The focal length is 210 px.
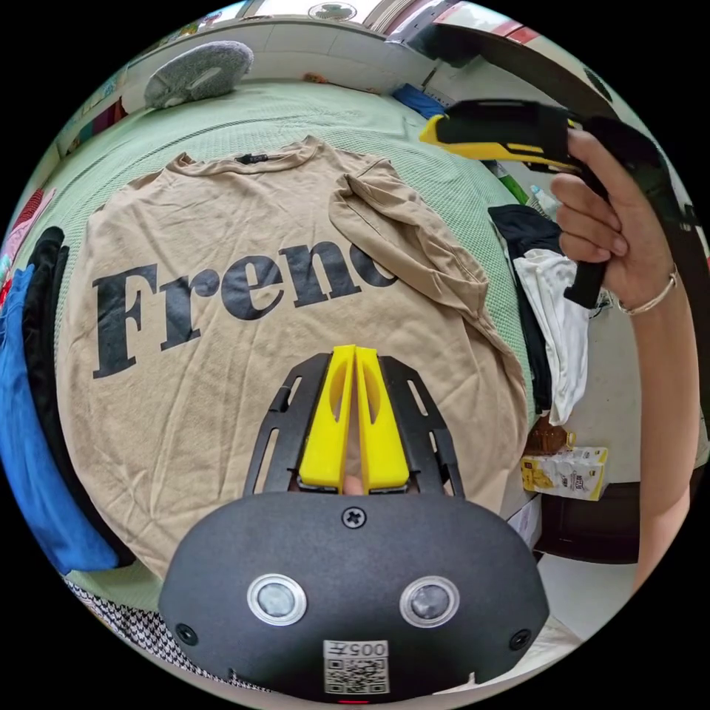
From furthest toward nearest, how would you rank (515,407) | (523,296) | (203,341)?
(523,296)
(515,407)
(203,341)

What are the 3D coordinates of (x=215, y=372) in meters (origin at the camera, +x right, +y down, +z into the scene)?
(-0.113, 0.010, 0.144)

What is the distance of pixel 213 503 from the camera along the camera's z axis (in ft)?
0.400

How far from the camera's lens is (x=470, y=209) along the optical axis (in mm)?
315

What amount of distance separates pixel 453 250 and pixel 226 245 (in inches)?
9.91

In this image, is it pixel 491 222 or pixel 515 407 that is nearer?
pixel 515 407

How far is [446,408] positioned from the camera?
20.6cm

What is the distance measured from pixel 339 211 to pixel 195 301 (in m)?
0.187

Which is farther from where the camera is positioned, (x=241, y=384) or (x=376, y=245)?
(x=376, y=245)

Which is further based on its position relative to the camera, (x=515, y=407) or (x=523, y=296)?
(x=523, y=296)

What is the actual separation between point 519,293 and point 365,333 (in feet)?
1.053

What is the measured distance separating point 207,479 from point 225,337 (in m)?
0.120

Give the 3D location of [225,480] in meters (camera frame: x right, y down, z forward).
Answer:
(-0.106, 0.098, 0.131)

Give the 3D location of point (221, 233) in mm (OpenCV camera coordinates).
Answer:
(-137, -128, 160)

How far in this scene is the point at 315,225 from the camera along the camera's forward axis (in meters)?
0.197

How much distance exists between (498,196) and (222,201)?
2.463 feet

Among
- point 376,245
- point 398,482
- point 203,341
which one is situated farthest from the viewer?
point 376,245

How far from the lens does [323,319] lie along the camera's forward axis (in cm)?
18.2

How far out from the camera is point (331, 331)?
183 mm

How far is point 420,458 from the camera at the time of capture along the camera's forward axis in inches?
2.68

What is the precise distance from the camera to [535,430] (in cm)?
86.5

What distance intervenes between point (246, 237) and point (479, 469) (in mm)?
373

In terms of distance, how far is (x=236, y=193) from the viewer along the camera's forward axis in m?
0.170
